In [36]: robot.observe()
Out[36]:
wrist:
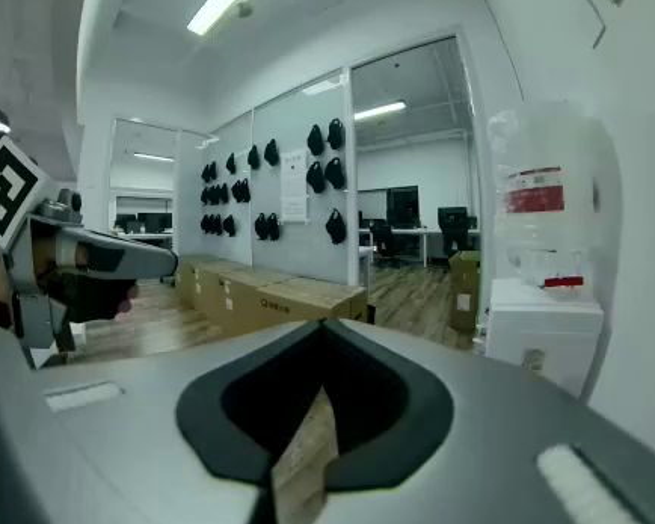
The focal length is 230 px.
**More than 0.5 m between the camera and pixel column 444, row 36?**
yep

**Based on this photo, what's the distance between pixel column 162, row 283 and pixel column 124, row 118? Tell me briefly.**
Close to 2.54 m.

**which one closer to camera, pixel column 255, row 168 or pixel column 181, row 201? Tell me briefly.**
Should be pixel column 255, row 168.

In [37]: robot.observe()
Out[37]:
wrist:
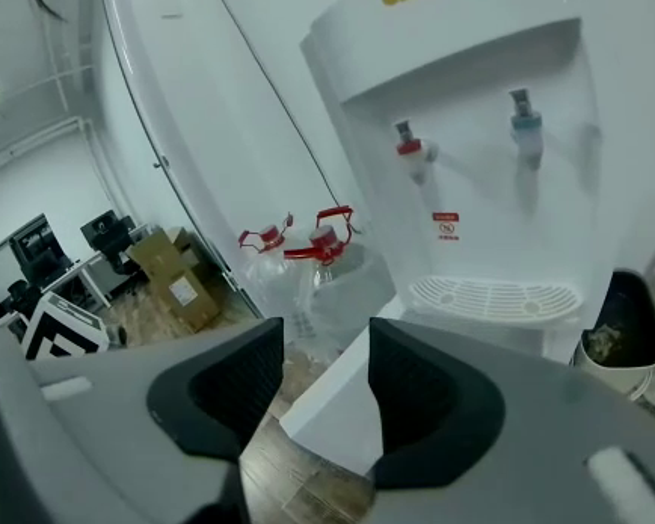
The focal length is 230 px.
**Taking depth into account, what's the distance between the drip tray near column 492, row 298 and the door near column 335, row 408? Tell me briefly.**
approx 0.27 m

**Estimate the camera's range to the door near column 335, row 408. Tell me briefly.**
Depth: 0.33 m.

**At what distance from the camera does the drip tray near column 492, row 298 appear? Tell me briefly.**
0.27 m from the camera.

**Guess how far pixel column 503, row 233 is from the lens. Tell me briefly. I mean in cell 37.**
I'd estimate 0.23 m.

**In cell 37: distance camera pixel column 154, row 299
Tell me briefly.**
2.16 m, roughly.

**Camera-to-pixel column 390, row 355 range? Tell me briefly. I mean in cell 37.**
Somewhere near 0.10 m.

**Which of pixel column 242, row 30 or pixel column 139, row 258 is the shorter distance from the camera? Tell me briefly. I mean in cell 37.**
Pixel column 242, row 30, by the look of it.

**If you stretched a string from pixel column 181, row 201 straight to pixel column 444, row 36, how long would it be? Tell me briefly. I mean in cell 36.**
Looks like 3.52 m.

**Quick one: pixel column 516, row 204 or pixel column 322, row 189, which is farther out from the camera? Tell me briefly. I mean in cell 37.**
Pixel column 322, row 189 sits farther back.

